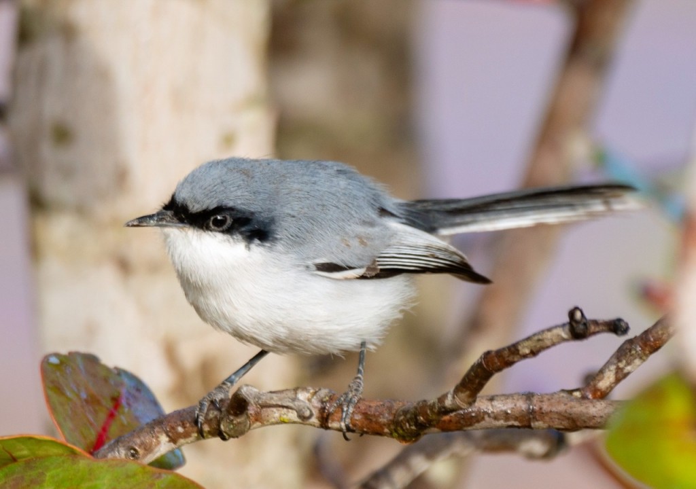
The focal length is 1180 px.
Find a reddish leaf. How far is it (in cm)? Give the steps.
Pixel: (98, 403)
Edges: (41, 368), (183, 457)
Apparent size = sqrt((183 - 41)^2 + (457 - 368)^2) = 168 px
Actual size: about 2.9 cm
Depth = focal length * actual size / apparent size = 1180 * 2.9 / 168 = 20.4 cm
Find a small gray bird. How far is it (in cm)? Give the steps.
Pixel: (327, 252)
Edges: (177, 272), (633, 206)
Apparent size = sqrt((633 - 177)^2 + (272 - 206)^2) = 461 px
Actual size: about 9.8 cm
Depth = focal length * actual size / apparent size = 1180 * 9.8 / 461 = 25.1 cm
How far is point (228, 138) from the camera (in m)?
0.301
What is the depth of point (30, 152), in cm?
28.7
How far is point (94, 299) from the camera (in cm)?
28.9
